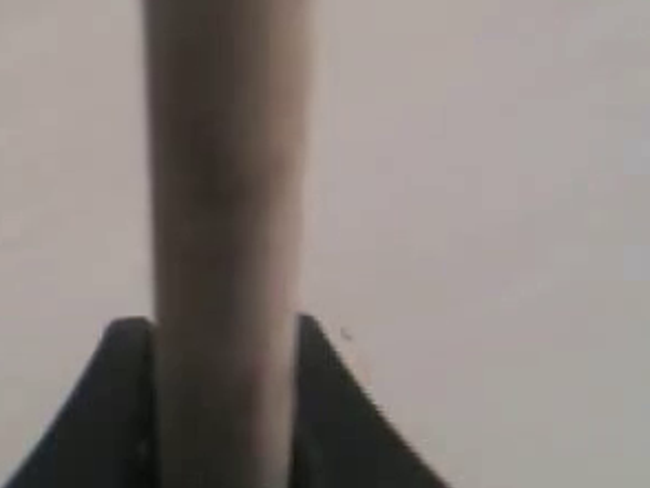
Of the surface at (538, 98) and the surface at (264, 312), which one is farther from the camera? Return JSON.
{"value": "surface at (538, 98)"}
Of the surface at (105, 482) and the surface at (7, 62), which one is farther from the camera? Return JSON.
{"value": "surface at (7, 62)"}
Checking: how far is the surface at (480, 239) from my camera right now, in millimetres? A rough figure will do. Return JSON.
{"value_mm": 280}
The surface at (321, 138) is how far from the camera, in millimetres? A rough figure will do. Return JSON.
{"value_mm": 311}
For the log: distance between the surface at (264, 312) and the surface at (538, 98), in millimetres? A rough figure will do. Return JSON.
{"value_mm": 237}
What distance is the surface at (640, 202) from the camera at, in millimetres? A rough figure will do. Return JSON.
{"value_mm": 276}
